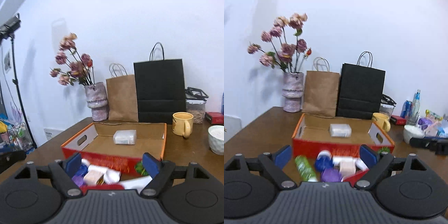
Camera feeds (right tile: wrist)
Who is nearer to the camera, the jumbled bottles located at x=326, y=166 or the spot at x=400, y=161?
the spot at x=400, y=161
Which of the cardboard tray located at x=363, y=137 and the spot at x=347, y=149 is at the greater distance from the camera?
the cardboard tray located at x=363, y=137
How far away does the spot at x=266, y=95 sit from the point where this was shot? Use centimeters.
82.2 centimeters
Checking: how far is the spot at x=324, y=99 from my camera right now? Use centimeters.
76.6 centimeters
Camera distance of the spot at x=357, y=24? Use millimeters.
695 millimeters
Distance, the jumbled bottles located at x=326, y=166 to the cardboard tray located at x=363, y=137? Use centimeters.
29.0 centimeters
